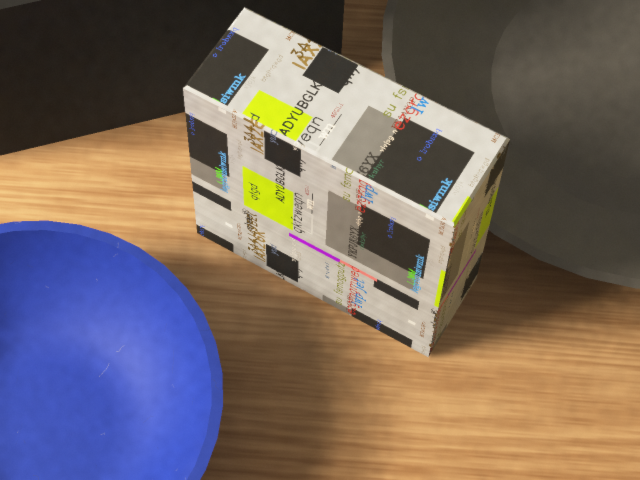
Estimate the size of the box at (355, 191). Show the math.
Actual size ~ 9.4 cm
Edges: (185, 106), (481, 254)
Apparent size = sqrt((481 - 185)**2 + (254 - 106)**2) = 331 px
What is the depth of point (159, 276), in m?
0.426
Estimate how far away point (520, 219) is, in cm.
44.9
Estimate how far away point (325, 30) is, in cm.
46.9
